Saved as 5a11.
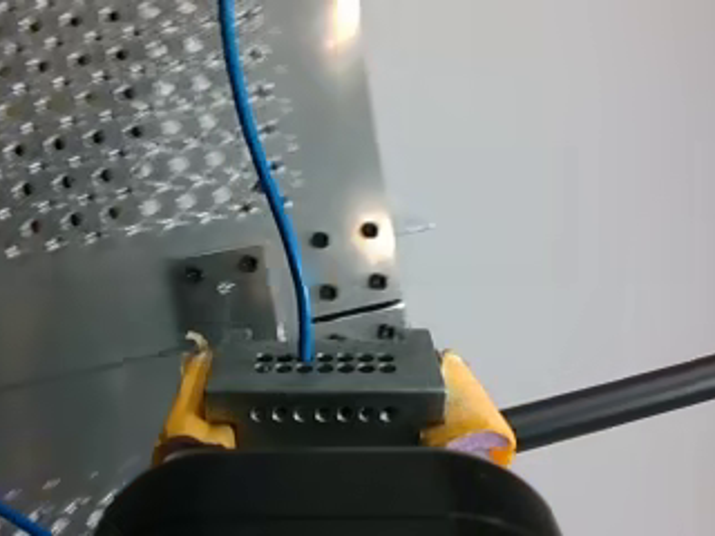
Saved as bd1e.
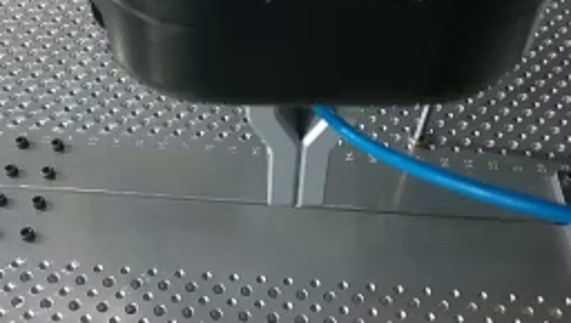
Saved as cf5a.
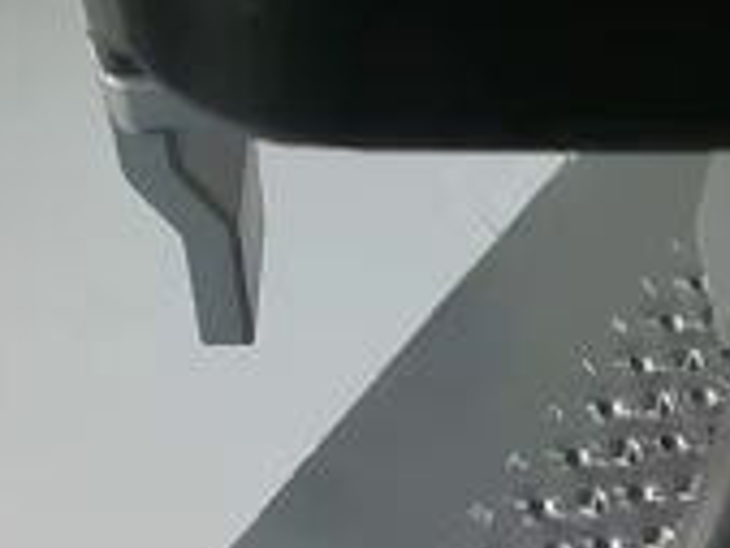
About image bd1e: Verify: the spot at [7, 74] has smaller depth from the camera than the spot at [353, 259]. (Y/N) N
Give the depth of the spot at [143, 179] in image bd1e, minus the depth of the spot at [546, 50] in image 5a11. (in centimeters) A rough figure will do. 10cm
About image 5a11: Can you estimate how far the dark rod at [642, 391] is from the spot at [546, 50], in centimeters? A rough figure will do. 24cm
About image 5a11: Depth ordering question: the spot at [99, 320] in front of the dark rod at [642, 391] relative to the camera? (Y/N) Y
